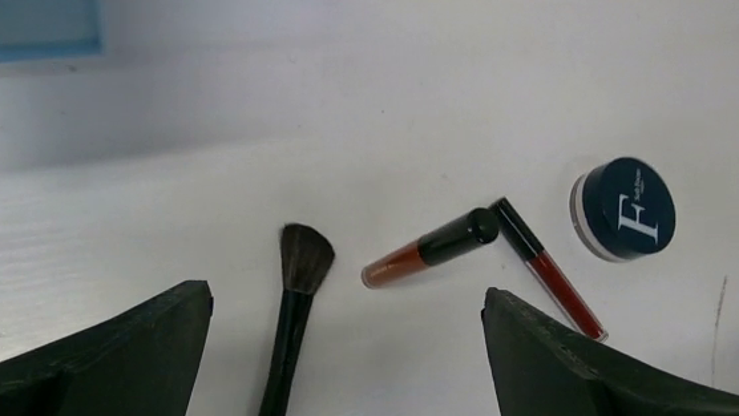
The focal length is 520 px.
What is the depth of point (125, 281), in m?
0.227
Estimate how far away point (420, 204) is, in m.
0.292
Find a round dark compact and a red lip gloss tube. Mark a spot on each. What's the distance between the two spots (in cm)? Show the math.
Round dark compact: at (622, 206), depth ≈ 31.4 cm
Red lip gloss tube: at (516, 230), depth ≈ 29.9 cm
Offset across the image ≈ 7.1 cm
Depth offset = 31.4 − 29.9 = 1.5 cm
Distance = √(offset across the image² + depth offset²) = √(7.1² + 1.5²) = 7.3 cm
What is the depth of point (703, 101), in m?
0.413
